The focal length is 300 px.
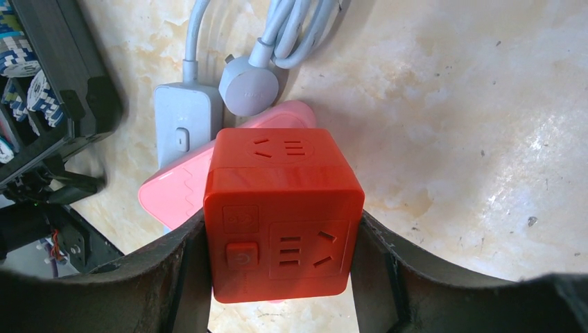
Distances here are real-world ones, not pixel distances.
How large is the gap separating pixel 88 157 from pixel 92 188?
4.1 centimetres

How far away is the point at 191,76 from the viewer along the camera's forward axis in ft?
0.684

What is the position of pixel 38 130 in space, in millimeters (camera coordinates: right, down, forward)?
(-237, -35, 274)

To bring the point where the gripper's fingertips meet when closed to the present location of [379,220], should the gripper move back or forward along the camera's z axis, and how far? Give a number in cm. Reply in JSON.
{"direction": "forward", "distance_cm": 5.1}

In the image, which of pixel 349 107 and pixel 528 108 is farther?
pixel 349 107

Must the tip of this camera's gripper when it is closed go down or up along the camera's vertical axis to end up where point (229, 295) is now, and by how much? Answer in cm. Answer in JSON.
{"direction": "down", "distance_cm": 3.1}

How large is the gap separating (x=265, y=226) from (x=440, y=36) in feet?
0.423

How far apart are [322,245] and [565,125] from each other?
128 mm

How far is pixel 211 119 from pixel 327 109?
0.081 metres

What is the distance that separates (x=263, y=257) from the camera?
115 mm

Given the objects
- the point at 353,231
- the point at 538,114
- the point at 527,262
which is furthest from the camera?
the point at 527,262

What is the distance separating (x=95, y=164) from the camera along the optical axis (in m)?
0.356

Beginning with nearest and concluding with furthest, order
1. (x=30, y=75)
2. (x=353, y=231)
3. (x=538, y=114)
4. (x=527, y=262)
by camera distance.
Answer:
1. (x=353, y=231)
2. (x=538, y=114)
3. (x=527, y=262)
4. (x=30, y=75)

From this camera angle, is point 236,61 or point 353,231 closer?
point 353,231

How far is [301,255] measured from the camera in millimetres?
117

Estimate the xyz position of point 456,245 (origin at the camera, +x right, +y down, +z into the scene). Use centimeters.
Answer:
(9.9, 4.7, 18.1)

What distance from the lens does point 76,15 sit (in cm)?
26.4

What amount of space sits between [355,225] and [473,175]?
91 mm

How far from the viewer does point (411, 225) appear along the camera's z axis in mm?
191

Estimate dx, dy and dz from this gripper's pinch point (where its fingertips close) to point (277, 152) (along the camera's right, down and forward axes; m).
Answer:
(-0.003, -0.027, -0.020)

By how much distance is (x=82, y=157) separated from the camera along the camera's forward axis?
36.4 centimetres

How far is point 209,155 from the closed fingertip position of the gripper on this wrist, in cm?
7.0

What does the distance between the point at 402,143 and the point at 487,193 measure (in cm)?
5.3

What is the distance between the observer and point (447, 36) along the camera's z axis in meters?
0.150

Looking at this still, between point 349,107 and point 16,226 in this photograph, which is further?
point 16,226

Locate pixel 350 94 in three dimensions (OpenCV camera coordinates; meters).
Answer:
(0.034, -0.045, 0.183)

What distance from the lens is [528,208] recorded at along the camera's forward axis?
6.16 inches
